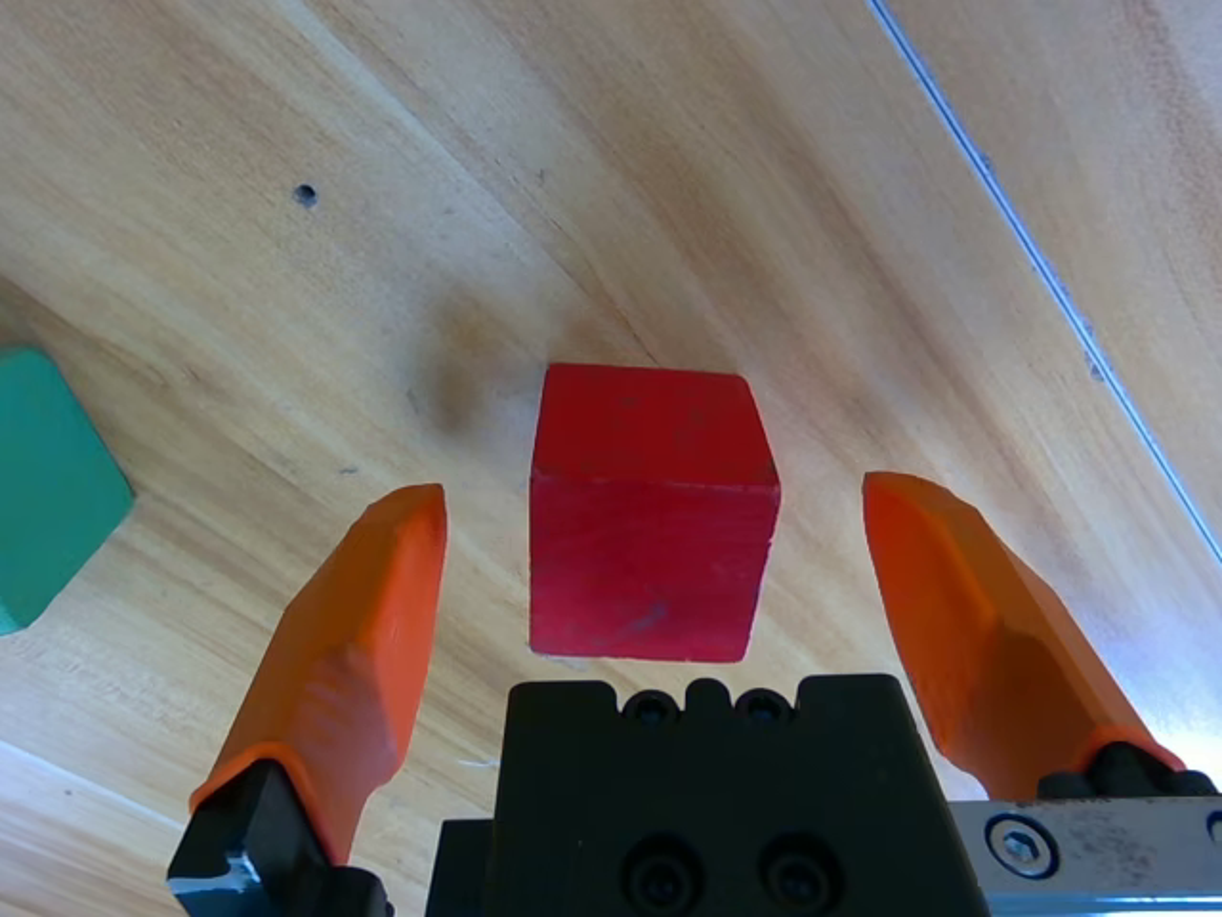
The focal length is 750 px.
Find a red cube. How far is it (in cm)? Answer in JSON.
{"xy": [655, 488], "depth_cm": 11.7}
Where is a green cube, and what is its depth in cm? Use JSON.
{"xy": [65, 495], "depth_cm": 14.8}
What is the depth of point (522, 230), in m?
0.135
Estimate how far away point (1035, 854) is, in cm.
7.0
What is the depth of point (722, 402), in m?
0.140
